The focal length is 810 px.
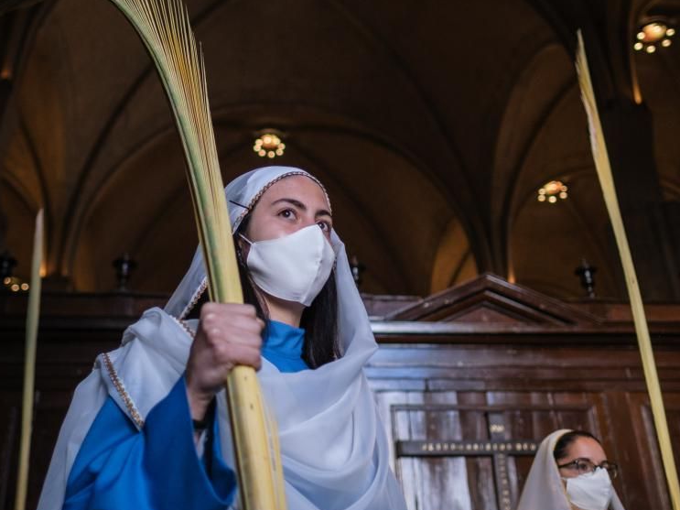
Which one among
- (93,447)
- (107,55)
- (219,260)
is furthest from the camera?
(107,55)

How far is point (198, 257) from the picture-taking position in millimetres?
1758

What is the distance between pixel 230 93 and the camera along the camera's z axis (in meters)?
14.9

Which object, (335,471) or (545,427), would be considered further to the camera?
(545,427)

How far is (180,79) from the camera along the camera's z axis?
1.11 metres

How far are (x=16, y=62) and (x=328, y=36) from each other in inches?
237

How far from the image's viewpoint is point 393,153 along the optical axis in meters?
15.7

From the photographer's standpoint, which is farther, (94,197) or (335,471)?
(94,197)

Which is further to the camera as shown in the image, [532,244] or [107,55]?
[532,244]

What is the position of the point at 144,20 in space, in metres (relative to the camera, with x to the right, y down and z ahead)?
(-0.28, -0.33, 1.13)

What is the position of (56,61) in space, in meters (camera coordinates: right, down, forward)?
(-4.32, -2.94, 12.05)

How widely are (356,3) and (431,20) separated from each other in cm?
127

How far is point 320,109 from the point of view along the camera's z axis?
15340 millimetres

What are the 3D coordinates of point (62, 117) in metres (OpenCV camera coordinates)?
(-4.46, -2.21, 12.75)

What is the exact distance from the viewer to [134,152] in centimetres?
1413

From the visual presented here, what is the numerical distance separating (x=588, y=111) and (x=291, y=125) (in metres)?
13.7

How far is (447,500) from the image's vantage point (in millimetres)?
4988

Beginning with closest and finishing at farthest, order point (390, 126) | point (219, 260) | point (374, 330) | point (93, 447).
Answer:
point (219, 260) → point (93, 447) → point (374, 330) → point (390, 126)

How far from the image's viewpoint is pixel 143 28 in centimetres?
112

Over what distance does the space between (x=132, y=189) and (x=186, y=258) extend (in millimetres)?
2840

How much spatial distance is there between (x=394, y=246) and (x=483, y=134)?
439cm

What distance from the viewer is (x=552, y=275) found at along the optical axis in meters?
19.2

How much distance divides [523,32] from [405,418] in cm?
893
